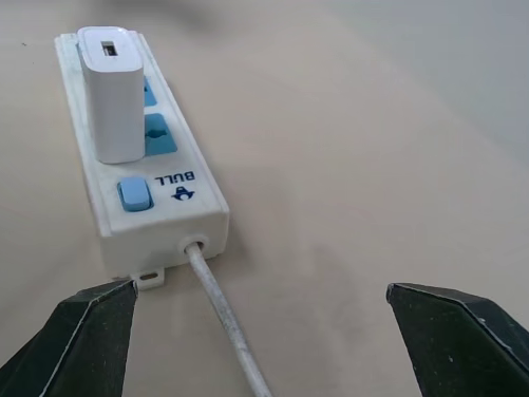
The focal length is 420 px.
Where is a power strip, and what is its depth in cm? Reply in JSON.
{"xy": [147, 229], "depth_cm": 17.0}
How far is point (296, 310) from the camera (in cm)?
18.9
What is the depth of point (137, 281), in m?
0.198
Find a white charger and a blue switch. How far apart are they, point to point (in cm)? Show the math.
White charger: at (112, 62), depth ≈ 16.4 cm
Blue switch: at (133, 190), depth ≈ 17.5 cm
Difference across the image ≈ 4.9 cm
Depth difference = 17.5 - 16.4 = 1.1 cm
Total distance = √(difference across the image² + depth difference²) = √(4.9² + 1.1²) = 5.0 cm
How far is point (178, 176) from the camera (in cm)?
18.8
